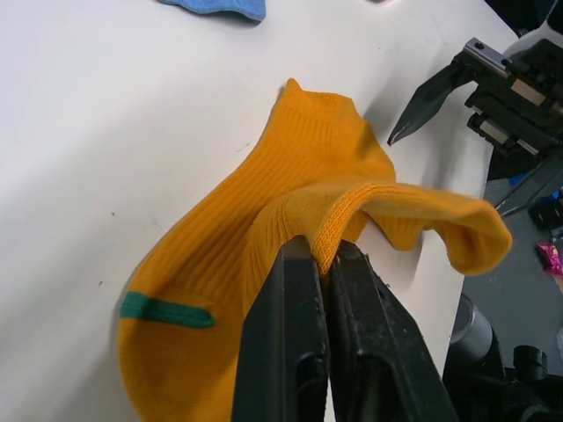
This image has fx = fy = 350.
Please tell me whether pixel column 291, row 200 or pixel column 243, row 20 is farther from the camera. pixel column 243, row 20
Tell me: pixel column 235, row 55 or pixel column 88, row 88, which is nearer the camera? pixel column 88, row 88
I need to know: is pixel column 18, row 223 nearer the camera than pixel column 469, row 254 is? yes
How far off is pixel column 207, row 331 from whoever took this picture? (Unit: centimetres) 13.8
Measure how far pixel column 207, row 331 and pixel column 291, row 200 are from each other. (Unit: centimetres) 6.3
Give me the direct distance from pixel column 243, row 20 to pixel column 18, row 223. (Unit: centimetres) 19.6
